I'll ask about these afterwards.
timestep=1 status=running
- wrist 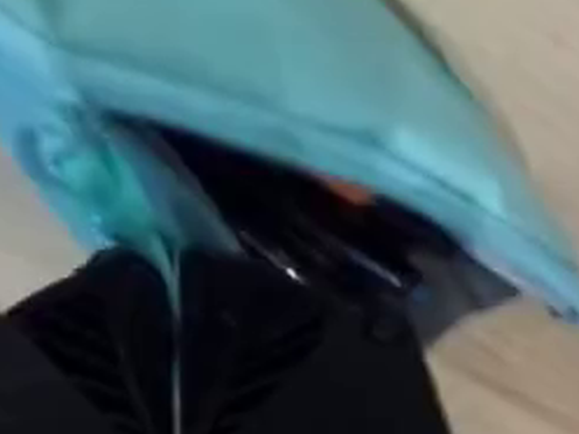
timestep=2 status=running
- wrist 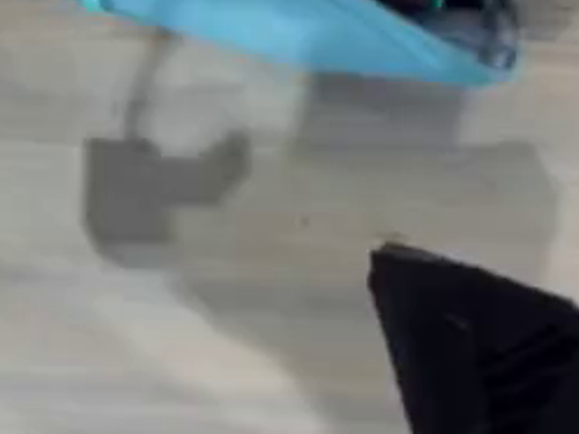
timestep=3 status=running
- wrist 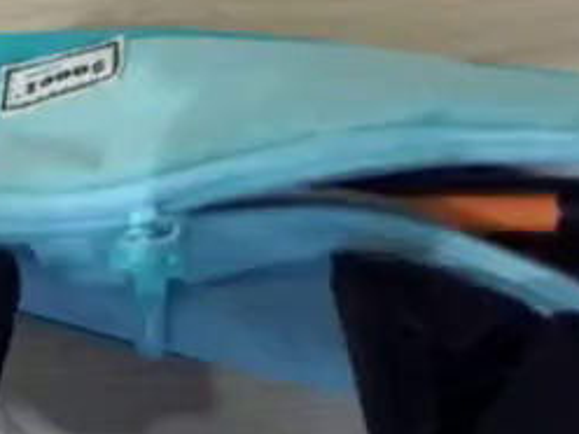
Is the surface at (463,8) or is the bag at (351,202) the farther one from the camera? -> surface at (463,8)
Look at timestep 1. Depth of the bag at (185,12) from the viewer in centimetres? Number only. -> 16.9
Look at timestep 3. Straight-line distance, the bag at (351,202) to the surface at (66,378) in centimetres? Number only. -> 11.6
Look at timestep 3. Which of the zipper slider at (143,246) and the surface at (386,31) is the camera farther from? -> surface at (386,31)
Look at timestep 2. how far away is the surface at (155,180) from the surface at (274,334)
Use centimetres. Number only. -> 8.6
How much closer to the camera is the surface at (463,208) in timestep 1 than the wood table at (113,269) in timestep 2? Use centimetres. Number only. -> 17.2
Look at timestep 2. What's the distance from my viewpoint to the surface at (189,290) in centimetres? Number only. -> 37.6
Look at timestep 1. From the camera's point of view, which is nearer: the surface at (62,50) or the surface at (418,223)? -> surface at (62,50)
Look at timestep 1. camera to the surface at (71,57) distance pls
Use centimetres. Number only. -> 17.7
